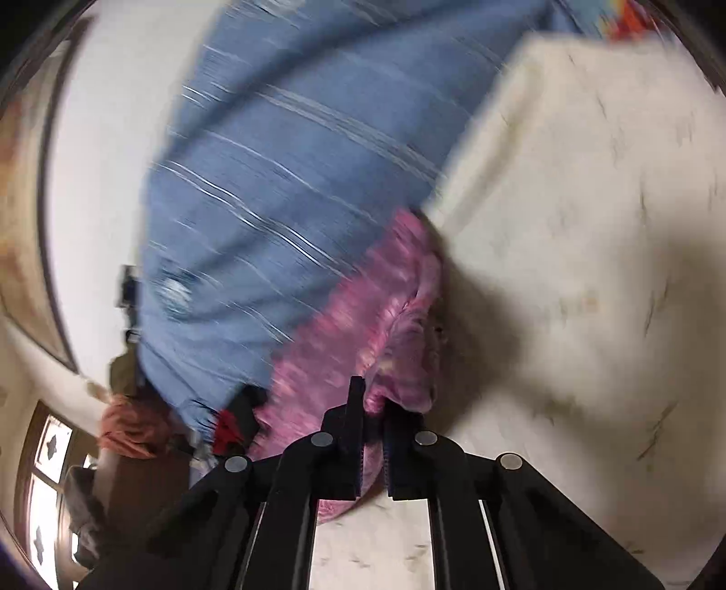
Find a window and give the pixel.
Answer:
[46,477]

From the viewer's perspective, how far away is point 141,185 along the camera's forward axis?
345mm

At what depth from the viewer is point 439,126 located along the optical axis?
0.229 metres

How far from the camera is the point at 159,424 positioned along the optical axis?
65.3cm

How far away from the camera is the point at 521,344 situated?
12.4 cm

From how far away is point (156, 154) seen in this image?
1.007 ft

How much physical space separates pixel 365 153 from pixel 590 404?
11.24 inches

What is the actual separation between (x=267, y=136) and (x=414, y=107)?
17.3cm

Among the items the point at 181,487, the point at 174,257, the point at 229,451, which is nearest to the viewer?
the point at 174,257

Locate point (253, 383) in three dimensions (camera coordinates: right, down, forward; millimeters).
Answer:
(-210, 142, 479)

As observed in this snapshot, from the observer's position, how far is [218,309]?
1.371ft

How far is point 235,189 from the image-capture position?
31.4cm

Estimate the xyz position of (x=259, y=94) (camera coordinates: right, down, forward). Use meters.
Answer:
(-0.129, -0.259, 0.247)

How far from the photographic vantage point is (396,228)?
287 mm

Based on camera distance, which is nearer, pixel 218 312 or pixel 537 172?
pixel 537 172

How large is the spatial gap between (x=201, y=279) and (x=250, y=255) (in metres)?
0.120

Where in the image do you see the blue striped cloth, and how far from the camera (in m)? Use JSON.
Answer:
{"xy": [272, 182], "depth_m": 0.299}

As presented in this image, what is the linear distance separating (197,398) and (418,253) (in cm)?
62.9
